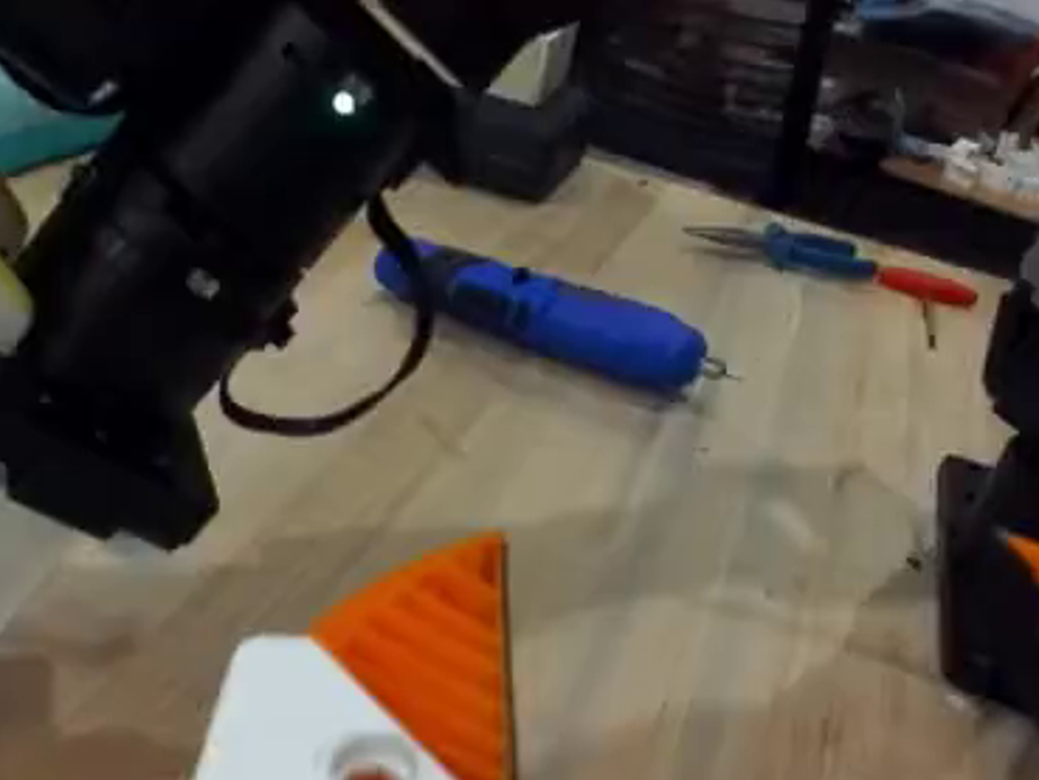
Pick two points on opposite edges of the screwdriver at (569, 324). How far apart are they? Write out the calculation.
Actual span: about 4.3 cm
Endpoints: (559, 359), (580, 288)
Apparent span = sqrt((580 - 559)^2 + (359 - 288)^2) = 74 px
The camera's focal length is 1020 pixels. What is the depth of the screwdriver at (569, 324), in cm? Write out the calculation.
Depth = focal length * actual span / apparent span = 1020 * 4.3 / 74 = 59.3 cm
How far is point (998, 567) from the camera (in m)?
0.17
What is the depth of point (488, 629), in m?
0.14
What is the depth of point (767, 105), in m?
1.76
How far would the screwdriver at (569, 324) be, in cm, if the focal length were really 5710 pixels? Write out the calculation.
Depth = focal length * actual span / apparent span = 5710 * 4.3 / 74 = 331.8 cm
